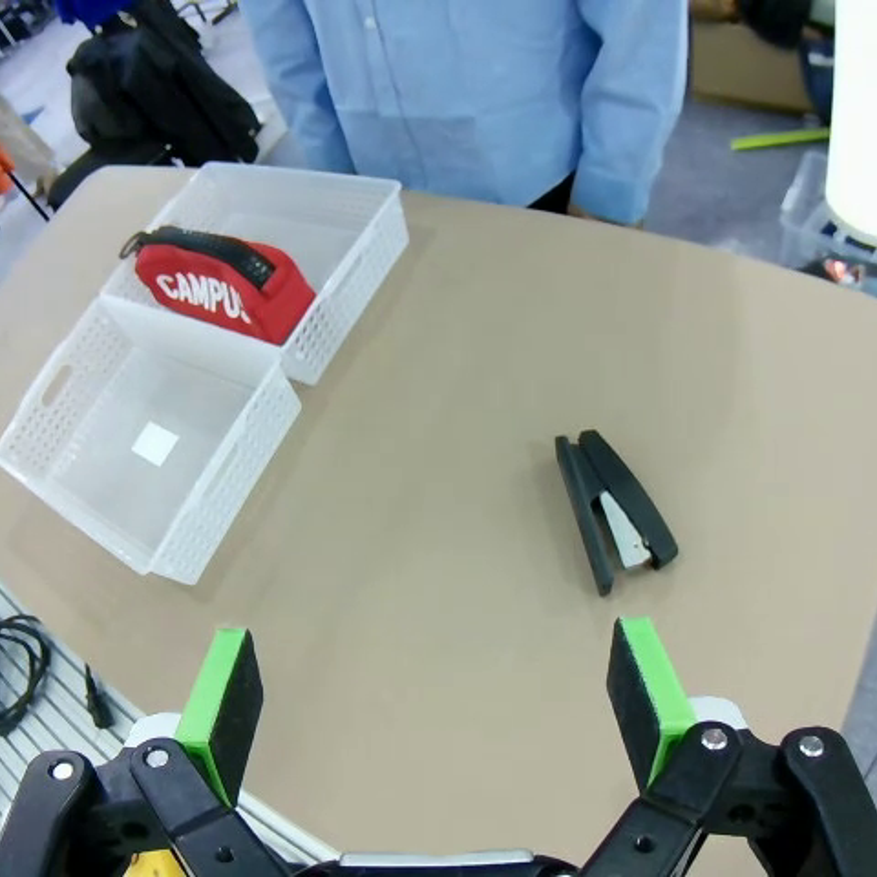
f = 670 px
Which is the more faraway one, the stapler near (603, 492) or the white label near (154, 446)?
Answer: The white label
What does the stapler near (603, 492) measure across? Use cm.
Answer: 5.4 centimeters
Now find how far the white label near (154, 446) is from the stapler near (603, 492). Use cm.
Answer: 43.6 centimeters
